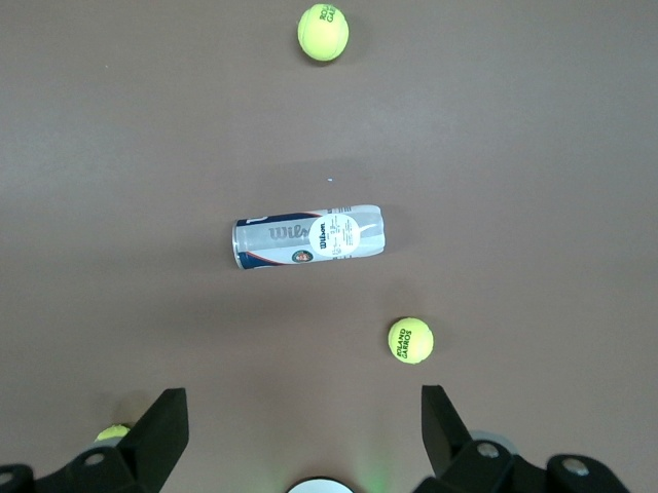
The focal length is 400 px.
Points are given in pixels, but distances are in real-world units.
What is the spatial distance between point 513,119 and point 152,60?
537mm

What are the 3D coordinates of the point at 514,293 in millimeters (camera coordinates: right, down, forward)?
(293, 72, 634)

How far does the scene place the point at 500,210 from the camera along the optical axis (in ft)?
2.000

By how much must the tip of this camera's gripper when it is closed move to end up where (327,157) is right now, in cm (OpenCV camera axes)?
(0.5, -19.6, 43.5)

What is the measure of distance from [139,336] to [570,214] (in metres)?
0.716

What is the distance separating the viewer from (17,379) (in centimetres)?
67.1

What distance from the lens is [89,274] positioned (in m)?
0.636

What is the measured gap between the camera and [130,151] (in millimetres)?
599

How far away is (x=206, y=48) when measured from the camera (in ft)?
1.874

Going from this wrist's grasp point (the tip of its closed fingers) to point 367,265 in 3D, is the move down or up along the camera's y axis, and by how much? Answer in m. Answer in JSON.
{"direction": "up", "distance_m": 0.032}

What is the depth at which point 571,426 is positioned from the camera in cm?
67.6

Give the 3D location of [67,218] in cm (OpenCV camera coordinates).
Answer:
(-41.4, -4.7, 61.9)

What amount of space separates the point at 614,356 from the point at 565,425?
14.3cm

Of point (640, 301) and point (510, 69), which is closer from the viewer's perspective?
point (510, 69)

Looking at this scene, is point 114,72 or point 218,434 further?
point 218,434

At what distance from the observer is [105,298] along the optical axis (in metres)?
0.643

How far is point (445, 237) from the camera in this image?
619 mm

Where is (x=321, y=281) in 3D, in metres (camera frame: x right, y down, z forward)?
(-0.016, 0.054, 0.635)

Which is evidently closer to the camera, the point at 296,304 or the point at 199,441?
the point at 296,304

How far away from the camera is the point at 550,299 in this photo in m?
0.635

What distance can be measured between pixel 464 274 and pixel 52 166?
0.660 meters

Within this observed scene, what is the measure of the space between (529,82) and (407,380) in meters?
0.499

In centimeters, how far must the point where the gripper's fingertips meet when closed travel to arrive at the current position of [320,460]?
61.6

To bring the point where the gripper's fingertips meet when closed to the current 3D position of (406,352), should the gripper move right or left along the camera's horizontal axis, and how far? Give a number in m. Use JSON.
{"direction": "right", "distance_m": 0.123}

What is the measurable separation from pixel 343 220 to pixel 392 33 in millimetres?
278
